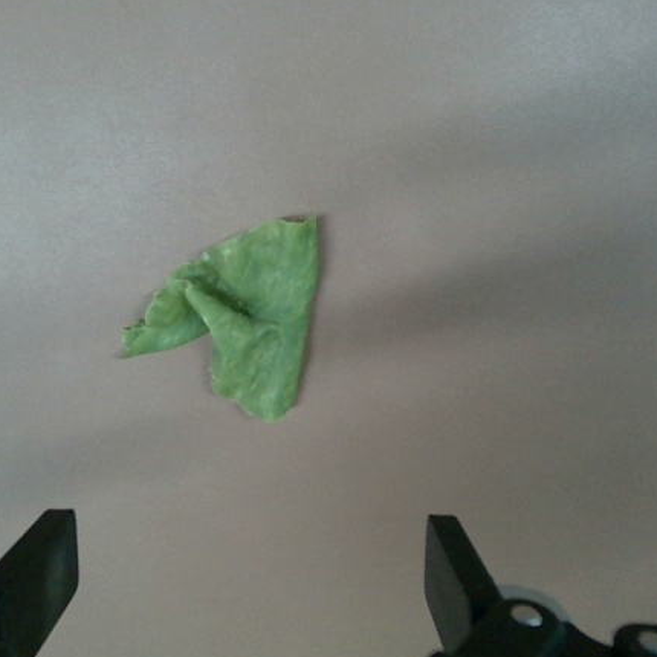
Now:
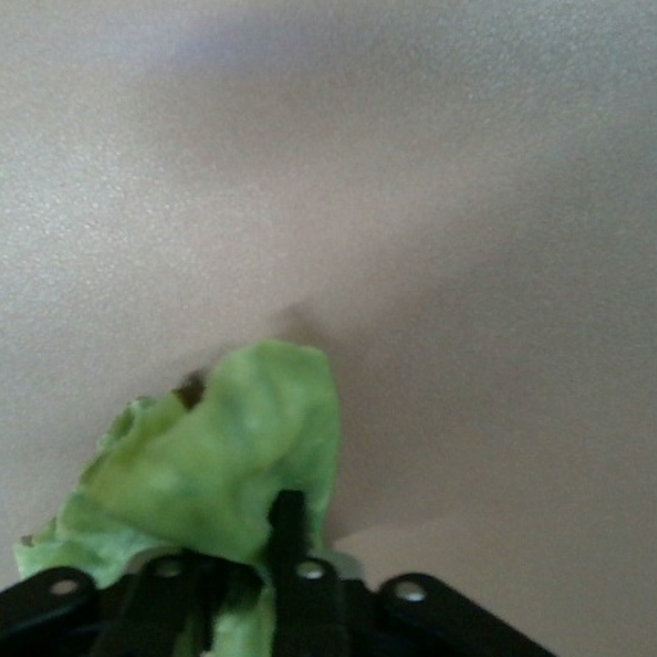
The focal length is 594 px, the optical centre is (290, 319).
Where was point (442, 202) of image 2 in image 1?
[336, 188]
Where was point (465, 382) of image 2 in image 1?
[338, 271]
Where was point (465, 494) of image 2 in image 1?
[333, 326]
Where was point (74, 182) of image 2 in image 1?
[182, 156]
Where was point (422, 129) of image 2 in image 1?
[331, 156]
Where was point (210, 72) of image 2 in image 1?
[247, 120]
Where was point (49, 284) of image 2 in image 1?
[163, 198]
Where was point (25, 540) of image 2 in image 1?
[126, 318]
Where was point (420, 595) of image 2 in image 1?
on the gripper
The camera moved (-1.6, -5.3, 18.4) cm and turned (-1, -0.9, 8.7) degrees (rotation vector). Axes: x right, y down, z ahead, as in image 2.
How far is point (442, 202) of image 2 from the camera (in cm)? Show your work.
In image 1: (336, 188)
Lens distortion: small
With the camera's turn undone = (336, 188) rotated by (1, 0.9, -8.7) degrees = (324, 171)
Shift in x = 324 - 442 = -118 px
Pixels from centre = 324 - 290 = 34 px
Depth = (focal length × move right - pixels from centre × move ahead) / shift = (594 × (-1.6) - 34 × 18.4) / (-118) = (-950.4 - 625.6) / (-118) = -1576 / (-118) = 13.4 cm
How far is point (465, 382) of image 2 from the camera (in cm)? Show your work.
In image 1: (338, 271)
Lens distortion: small
With the camera's turn undone = (338, 271) rotated by (1, 0.9, -8.7) degrees = (339, 253)
Shift in y = 253 - 382 = -129 px
Pixels from centre = 253 - 319 = -66 px
Depth = (focal length × move down - pixels from centre × move ahead) / shift = (594 × (-5.3) - (-66) × 18.4) / (-129) = (-3148.2 - (-1214.4)) / (-129) = -1933.8 / (-129) = 15.0 cm
